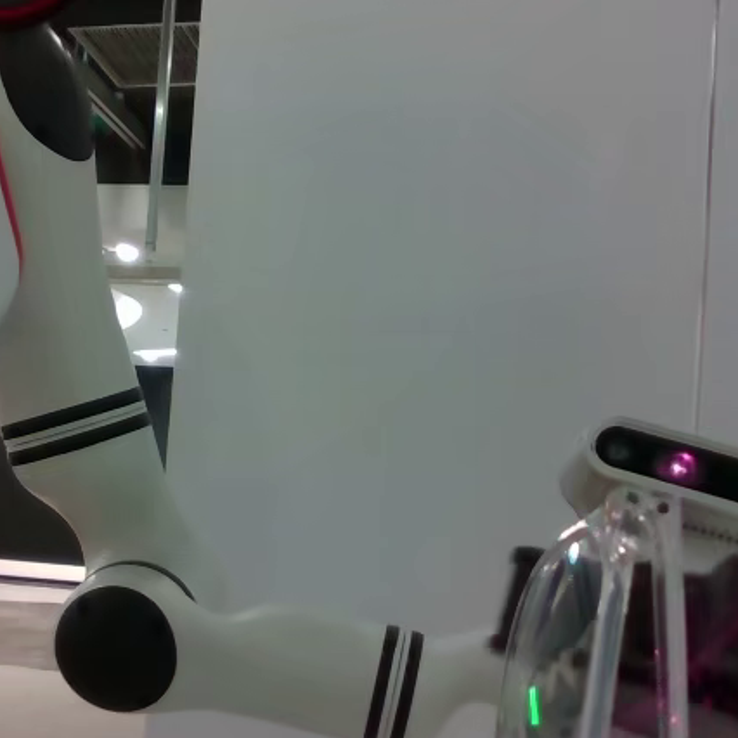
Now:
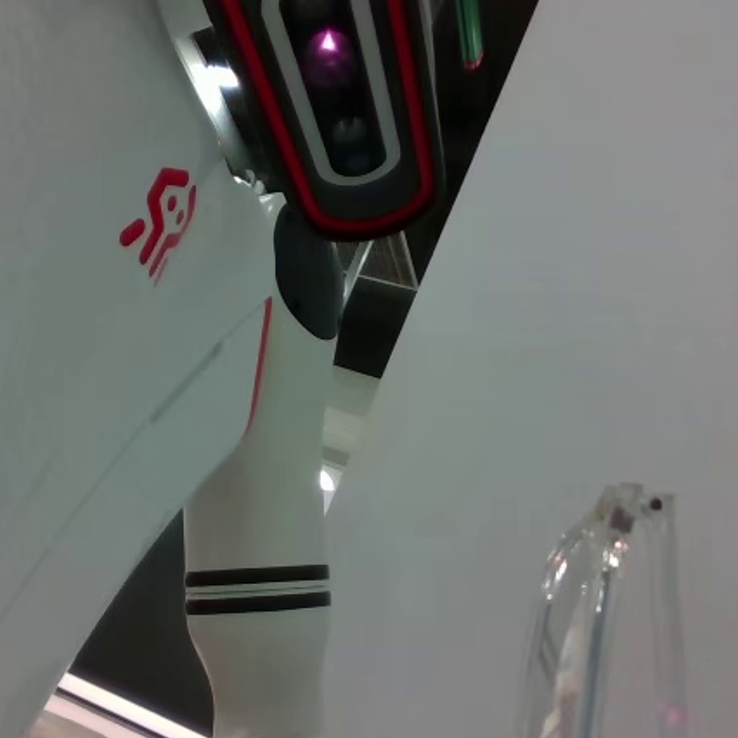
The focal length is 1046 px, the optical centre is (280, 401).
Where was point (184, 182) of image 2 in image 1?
out of view
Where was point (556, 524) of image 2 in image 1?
[391, 274]
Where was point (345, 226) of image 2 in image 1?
[8, 13]
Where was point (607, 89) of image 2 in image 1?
out of view
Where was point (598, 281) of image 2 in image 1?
[367, 22]
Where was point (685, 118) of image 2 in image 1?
out of view
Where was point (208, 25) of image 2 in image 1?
out of view
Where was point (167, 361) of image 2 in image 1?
out of view
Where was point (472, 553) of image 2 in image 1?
[322, 327]
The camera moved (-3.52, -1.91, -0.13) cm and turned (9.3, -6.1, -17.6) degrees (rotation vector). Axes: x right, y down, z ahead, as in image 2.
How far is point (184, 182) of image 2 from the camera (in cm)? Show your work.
Same point in image 1: out of view, so can't triangulate
Estimated depth ≈ 28.1 cm
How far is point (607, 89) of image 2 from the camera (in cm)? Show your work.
Same point in image 1: out of view, so can't triangulate
Estimated depth ≈ 95.0 cm
